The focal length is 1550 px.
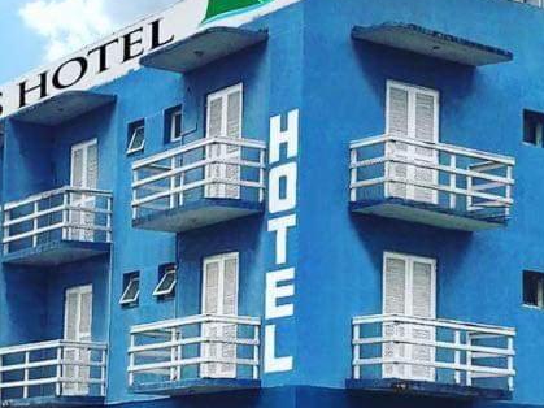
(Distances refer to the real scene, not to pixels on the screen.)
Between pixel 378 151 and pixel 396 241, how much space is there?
1595mm

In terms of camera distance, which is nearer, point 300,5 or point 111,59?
point 300,5

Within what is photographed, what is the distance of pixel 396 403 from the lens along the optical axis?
1031 inches

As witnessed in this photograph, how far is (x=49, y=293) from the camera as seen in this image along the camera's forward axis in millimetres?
32909

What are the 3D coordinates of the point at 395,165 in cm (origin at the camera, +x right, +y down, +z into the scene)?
(208, -64, 2627)

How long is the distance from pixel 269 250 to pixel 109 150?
641 cm

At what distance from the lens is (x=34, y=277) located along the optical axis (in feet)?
108

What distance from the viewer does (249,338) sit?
1029 inches

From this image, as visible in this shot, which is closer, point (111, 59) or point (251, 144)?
point (251, 144)

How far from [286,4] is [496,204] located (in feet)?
16.7

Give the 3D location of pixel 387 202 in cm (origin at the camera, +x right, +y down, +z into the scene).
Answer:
(190, -3, 2565)

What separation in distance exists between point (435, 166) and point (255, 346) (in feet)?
13.9

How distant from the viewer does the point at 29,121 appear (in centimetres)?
3299

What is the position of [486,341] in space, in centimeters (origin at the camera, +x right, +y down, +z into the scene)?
(384, 246, 2785)

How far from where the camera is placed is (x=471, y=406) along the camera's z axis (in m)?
27.1

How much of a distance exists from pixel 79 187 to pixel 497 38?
29.3ft

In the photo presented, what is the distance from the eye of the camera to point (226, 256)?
89.7 ft

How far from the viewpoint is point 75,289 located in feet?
105

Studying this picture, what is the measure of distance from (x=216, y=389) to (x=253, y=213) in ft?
10.0

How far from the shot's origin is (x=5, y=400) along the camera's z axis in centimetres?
3132
